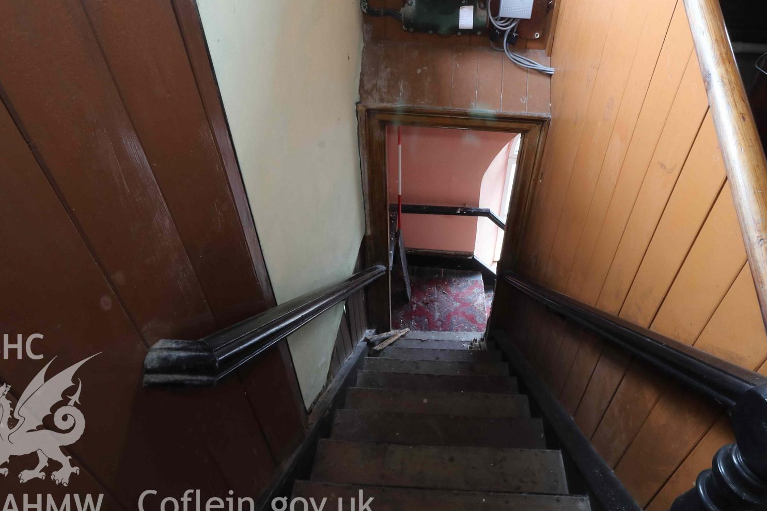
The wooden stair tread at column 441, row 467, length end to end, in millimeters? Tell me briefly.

The estimated length of the wooden stair tread at column 441, row 467 is 750mm.

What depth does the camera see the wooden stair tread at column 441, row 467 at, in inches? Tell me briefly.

The camera is separated from the wooden stair tread at column 441, row 467 by 61in.

